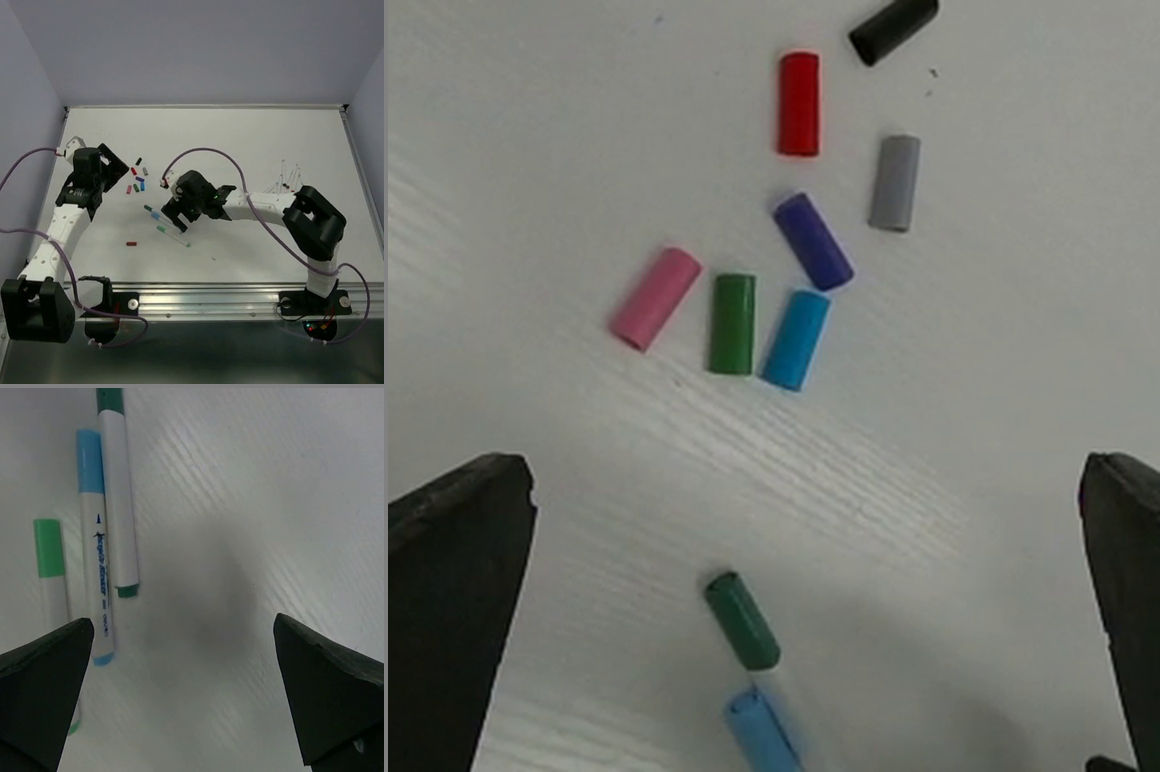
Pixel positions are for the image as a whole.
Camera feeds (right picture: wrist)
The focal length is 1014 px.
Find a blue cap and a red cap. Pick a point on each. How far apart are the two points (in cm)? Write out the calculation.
Blue cap: at (794, 341), depth ≈ 30.9 cm
Red cap: at (799, 104), depth ≈ 30.5 cm
Offset in the image plane ≈ 7.2 cm
Depth offset = 30.9 - 30.5 = 0.4 cm
Straight-line distance = √(offset in the image plane² + depth offset²) = √(7.2² + 0.4²) = 7.2 cm
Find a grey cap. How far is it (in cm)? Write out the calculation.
Location: (895, 181)
Opposite edges: (887, 231), (902, 134)
Size in pixels = √((902 - 887)² + (231 - 134)²) = 98 px
Real size ≈ 3.1 cm
Distance = focal length × real size / size in pixels = 1014 × 3.1 / 98 = 32.1 cm
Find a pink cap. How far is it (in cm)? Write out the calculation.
Location: (658, 298)
Opposite edges: (623, 339), (687, 251)
Size in pixels = √((687 - 623)² + (339 - 251)²) = 109 px
Real size ≈ 3.1 cm
Distance = focal length × real size / size in pixels = 1014 × 3.1 / 109 = 28.8 cm
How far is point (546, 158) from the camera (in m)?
0.276
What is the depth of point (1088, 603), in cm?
38.0
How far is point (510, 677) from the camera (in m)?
0.279
